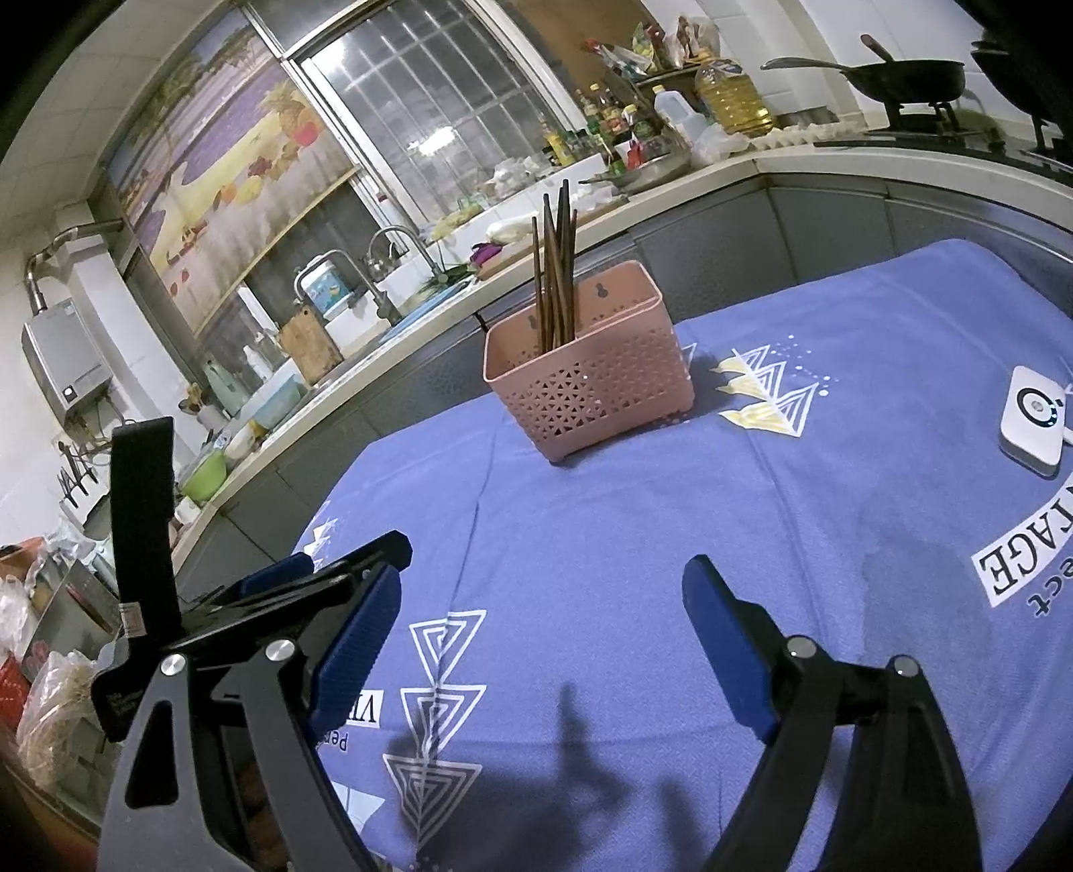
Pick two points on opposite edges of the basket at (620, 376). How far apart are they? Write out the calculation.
Actual size ≈ 15.6 cm
Edges: (500, 397), (672, 329)
Apparent size = √((672 - 500)² + (397 - 329)²) = 185 px
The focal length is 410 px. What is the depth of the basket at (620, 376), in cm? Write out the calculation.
Distance from the camera = focal length × actual size / apparent size = 410 × 15.6 / 185 = 34.6 cm
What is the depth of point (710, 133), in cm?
76.3
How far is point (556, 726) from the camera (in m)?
0.212
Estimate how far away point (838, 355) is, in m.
0.292
